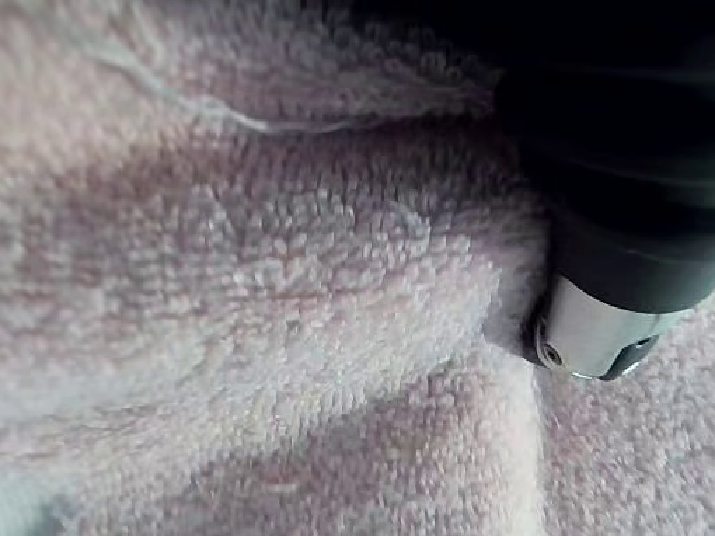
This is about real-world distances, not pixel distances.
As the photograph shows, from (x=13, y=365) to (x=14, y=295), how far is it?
0.045 feet

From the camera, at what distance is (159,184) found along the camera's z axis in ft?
0.277

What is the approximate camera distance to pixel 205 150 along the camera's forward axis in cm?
8.4

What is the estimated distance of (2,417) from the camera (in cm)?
9.0

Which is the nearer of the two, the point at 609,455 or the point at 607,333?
the point at 607,333

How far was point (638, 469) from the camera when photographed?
0.097 meters

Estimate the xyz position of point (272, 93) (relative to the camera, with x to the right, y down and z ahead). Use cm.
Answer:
(-1.6, -3.3, 8.1)

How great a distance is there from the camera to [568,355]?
7.7cm

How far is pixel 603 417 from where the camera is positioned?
0.101 m

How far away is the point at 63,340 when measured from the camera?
0.283ft

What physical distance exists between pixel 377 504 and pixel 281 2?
10.0 centimetres

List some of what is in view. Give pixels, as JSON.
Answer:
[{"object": "towel", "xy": [248, 274]}]

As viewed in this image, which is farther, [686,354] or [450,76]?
[686,354]

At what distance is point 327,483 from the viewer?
9.1 centimetres

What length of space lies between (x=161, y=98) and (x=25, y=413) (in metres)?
0.068

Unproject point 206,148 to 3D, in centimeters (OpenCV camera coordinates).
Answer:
(-2.9, -2.3, 8.4)
